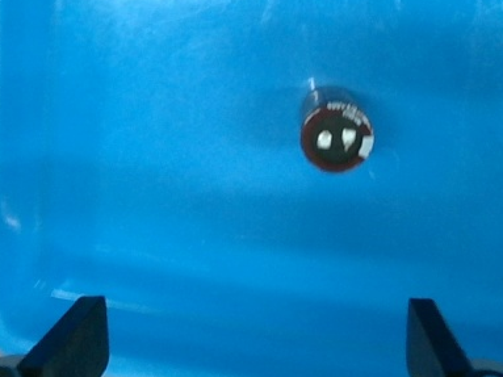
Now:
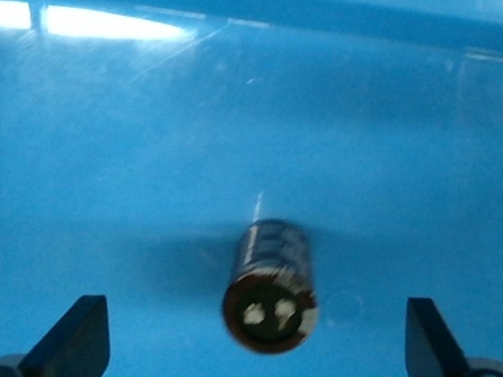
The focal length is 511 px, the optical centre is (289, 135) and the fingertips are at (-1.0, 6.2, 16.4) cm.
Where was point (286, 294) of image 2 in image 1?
[351, 125]
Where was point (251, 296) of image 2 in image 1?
[323, 126]
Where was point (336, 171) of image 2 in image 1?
[383, 49]
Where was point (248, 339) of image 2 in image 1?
[319, 161]
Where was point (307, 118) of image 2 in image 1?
[362, 3]
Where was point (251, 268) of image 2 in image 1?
[324, 105]
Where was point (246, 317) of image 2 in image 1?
[319, 142]
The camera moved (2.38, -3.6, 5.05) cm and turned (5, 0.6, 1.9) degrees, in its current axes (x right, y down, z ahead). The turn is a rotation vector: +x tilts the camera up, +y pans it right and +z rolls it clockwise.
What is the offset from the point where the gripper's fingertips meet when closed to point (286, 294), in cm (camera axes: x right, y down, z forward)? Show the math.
In image 1: (351, 125)
Lens distortion: small
Without the rotation = (351, 125) rotated by (-5, -0.6, -1.9) degrees = (346, 168)
Parallax in y = 168 − 294 = -126 px
Pixels from centre = 168 − 135 = 33 px
Depth = (focal length × move down − pixels from centre × move ahead) / parallax = (511 × (-3.6) − 33 × 5.05) / (-126) = (-1839.6 − 166.65) / (-126) = -2006.25 / (-126) = 15.9 cm
Right of the camera = (x − centre x) × depth / focal length = (286 − 289) × 15.9 / 511 = -0.1 cm
Down from the camera = (y − centre y) × depth / focal length = (294 − 135) × 15.9 / 511 = 4.9 cm
From the fingertips = (right, down, depth) − fingertips = (-0.1, 4.9, 15.9) − (-1.0, 6.2, 16.4) = (0.9, -1.3, -0.5) cm
If I closed now, would that point be between the fingertips? maybe
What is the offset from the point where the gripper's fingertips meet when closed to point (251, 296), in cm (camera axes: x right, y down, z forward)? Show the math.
In image 1: (323, 126)
Lens distortion: small
Without the rotation = (323, 126) rotated by (-5, -0.6, -1.9) degrees = (318, 170)
Parallax in y = 170 − 296 = -126 px
Pixels from centre = 170 − 135 = 35 px
Depth = (focal length × move down − pixels from centre × move ahead) / parallax = (511 × (-3.6) − 35 × 5.05) / (-126) = (-1839.6 − 176.75) / (-126) = -2016.35 / (-126) = 16.0 cm
Right of the camera = (x − centre x) × depth / focal length = (251 − 289) × 16.0 / 511 = -1.2 cm
Down from the camera = (y − centre y) × depth / focal length = (296 − 135) × 16.0 / 511 = 5.0 cm
From the fingertips = (right, down, depth) − fingertips = (-1.2, 5.0, 16.0) − (-1.0, 6.2, 16.4) = (-0.2, -1.2, -0.4) cm
If I closed now, would that point be between the fingertips? maybe
